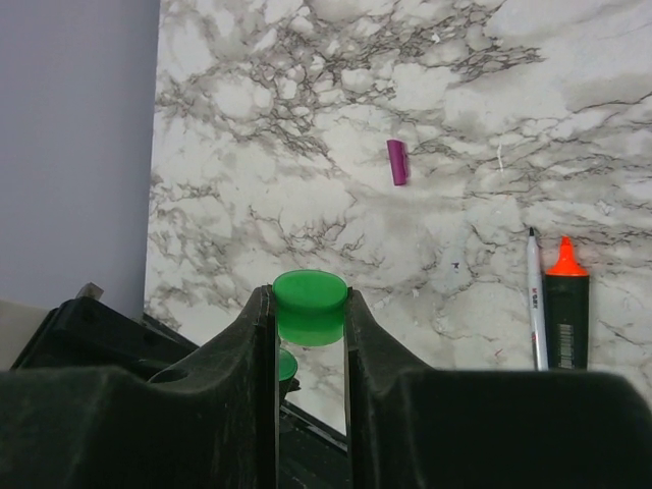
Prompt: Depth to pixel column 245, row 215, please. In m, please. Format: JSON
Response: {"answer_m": 0.505}

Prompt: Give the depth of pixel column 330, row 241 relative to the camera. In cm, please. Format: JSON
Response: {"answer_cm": 42.4}

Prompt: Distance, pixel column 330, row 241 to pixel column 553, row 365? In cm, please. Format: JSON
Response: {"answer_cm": 23.0}

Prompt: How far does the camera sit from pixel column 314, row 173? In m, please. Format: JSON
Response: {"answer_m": 0.432}

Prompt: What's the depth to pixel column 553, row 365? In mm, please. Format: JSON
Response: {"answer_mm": 291}

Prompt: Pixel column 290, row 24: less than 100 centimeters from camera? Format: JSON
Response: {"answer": true}

